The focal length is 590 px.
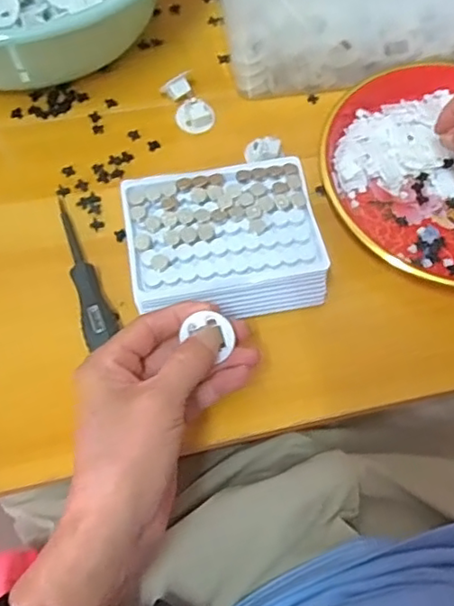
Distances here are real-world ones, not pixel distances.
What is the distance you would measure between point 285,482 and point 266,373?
74mm

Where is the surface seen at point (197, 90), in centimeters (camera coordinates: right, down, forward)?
(-2.5, -19.0, 52.4)

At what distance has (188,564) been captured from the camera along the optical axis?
1.239ft

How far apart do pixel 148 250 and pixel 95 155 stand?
14.0cm

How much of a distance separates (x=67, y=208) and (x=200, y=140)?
0.409 ft

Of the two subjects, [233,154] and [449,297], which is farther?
[233,154]

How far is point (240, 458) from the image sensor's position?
464 millimetres

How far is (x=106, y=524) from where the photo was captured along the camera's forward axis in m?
0.30

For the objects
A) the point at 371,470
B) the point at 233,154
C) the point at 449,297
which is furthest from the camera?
the point at 233,154

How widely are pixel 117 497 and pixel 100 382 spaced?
0.205ft

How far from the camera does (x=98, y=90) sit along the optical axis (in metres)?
0.53

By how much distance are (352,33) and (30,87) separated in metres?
0.30

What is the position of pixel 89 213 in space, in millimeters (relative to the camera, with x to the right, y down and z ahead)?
(-106, -71, 473)

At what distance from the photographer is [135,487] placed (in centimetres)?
31.0

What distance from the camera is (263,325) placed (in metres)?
0.43

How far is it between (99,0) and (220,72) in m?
0.12

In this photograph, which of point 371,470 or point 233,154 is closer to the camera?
point 371,470

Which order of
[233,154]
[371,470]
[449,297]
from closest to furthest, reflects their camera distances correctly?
[371,470]
[449,297]
[233,154]

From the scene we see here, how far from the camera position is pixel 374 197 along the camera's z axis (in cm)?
47.1

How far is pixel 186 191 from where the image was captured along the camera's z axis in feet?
1.38

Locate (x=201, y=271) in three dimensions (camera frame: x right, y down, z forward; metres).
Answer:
(-0.016, -0.022, 0.396)

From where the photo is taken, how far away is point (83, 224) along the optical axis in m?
0.47
